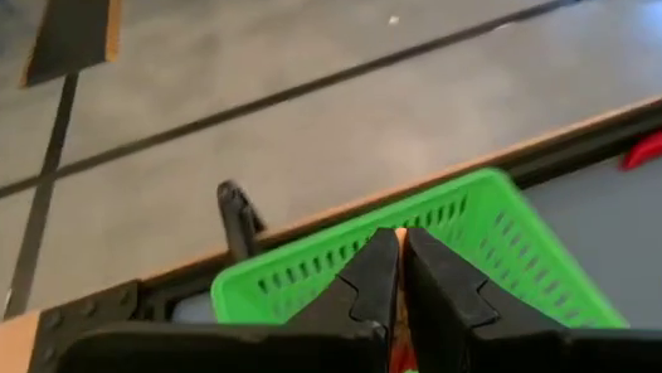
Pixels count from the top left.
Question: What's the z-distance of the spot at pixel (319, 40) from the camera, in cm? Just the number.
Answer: 185.0

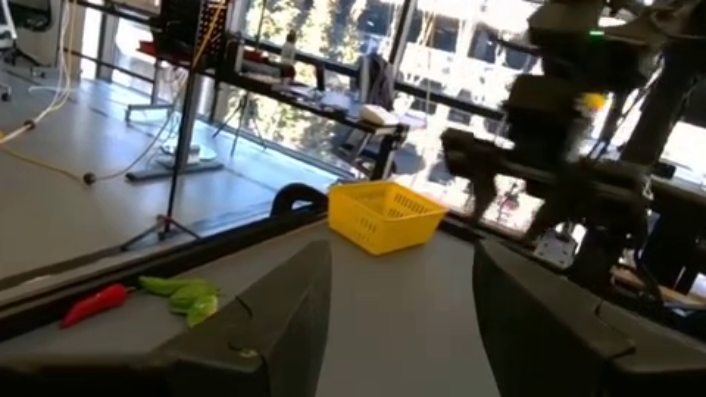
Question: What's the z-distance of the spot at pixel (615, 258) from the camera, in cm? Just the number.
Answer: 65.8

